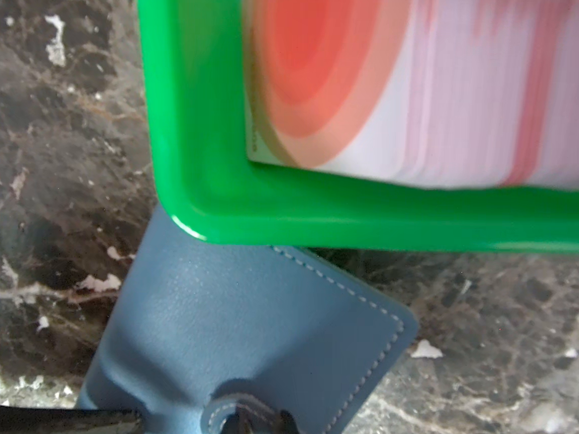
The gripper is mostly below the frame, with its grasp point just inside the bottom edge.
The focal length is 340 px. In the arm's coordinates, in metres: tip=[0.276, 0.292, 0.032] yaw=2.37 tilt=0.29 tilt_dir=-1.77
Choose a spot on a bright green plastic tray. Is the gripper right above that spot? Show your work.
Bright green plastic tray: at (234, 200)
Where the gripper would land: (267, 378)
Error right in the picture ~ -0.002 m
Error up in the picture ~ 0.062 m
Picture right, in the arm's axes = (cos(yaw), sin(yaw)) = (cos(2.37), sin(2.37)) = (-0.717, 0.697)
Picture up, in the arm's axes = (-sin(yaw), cos(yaw)) = (-0.697, -0.717)
Move = error right * picture right + error up * picture up = -0.002 * (-0.717, 0.697) + 0.062 * (-0.697, -0.717) = (-0.042, -0.046) m
Target = tip + move = (0.276, 0.292) + (-0.042, -0.046) = (0.234, 0.246) m
Distance to move = sqrt((-0.042)**2 + (-0.046)**2) = 0.062 m
Lined up (within 0.02 m)? 0.062 >= 0.02, so no
